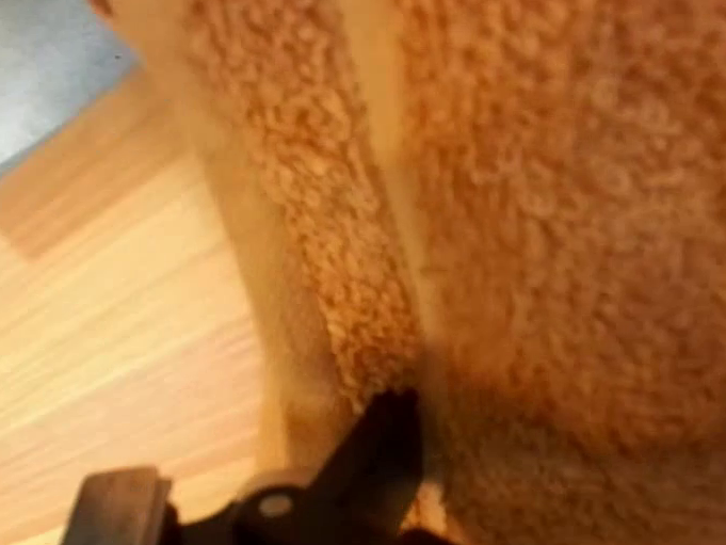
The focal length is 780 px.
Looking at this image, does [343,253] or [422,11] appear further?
[343,253]

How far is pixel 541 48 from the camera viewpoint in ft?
0.340

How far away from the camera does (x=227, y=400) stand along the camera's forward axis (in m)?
0.175

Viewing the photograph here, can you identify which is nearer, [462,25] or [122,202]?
[462,25]

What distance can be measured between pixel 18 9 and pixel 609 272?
89.5 centimetres

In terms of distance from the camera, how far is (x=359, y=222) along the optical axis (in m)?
0.128

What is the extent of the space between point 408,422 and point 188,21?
2.82 inches

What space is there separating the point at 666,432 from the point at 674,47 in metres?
0.060

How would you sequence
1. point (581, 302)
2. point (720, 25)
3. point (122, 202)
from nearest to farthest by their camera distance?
1. point (720, 25)
2. point (581, 302)
3. point (122, 202)

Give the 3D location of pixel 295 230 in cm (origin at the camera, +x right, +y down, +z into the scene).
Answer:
(-1.1, -0.7, 13.3)

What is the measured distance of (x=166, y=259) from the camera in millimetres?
161

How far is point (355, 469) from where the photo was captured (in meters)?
0.115

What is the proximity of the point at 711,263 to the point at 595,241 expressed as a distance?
0.017m

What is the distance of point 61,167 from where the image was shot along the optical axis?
0.158 metres

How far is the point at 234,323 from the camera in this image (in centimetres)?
16.2

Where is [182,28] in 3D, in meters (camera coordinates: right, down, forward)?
(-0.026, -0.036, 0.125)

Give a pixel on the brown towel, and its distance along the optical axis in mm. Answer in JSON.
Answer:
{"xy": [712, 194], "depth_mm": 102}

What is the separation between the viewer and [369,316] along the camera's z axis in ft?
0.439
